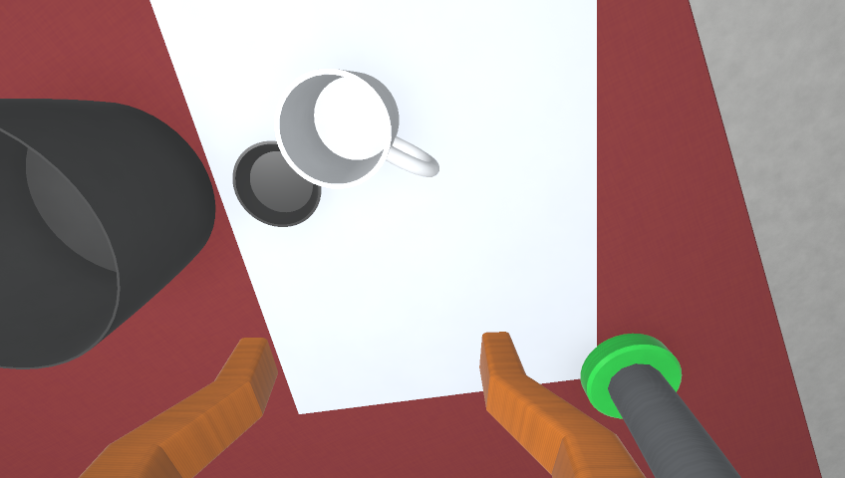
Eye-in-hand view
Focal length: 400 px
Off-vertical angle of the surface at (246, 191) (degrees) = 37
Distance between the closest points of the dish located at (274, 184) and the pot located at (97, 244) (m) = 0.02
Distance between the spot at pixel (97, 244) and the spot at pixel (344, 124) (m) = 0.24
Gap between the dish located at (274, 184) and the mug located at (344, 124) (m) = 0.01
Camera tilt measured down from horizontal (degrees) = 68
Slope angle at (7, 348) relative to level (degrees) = 90
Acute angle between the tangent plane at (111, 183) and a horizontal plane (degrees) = 89
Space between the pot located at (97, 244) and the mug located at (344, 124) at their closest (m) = 0.09
